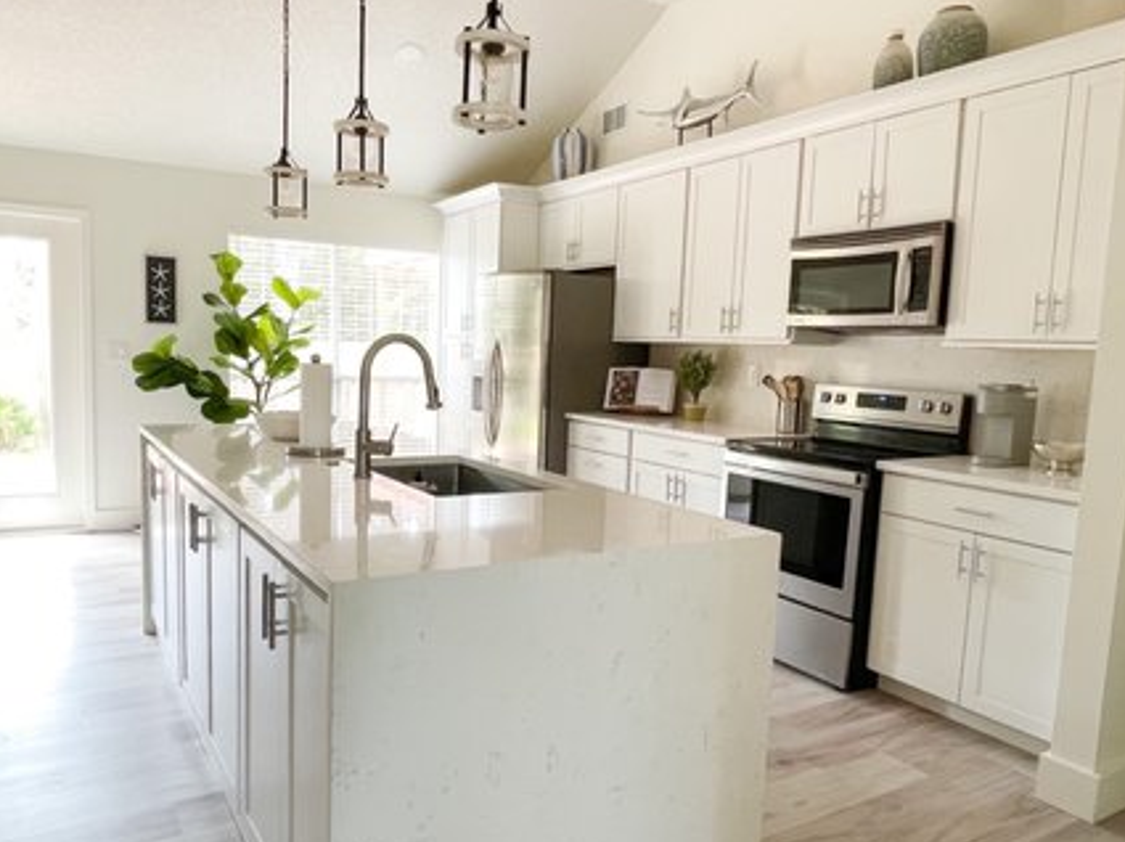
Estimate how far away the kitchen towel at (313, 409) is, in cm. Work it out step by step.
Edge pixels: (317, 356), (314, 450)
True size ≈ 29.8 cm
Apparent size = √((317 - 314)² + (450 - 356)²) = 94 px
Focal length ≈ 870 px
Depth = focal length × true size / apparent size = 870 × 29.8 / 94 = 275.8 cm
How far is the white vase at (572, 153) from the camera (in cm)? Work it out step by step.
Edge pixels: (572, 126), (572, 177)
True size ≈ 31.6 cm
Apparent size = 177 - 126 = 51 px
Depth = focal length × true size / apparent size = 870 × 31.6 / 51 = 539.1 cm
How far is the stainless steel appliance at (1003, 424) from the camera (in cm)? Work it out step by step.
Edge pixels: (1002, 382), (1002, 467)
True size ≈ 30.5 cm
Apparent size = 467 - 382 = 85 px
Depth = focal length × true size / apparent size = 870 × 30.5 / 85 = 312.2 cm
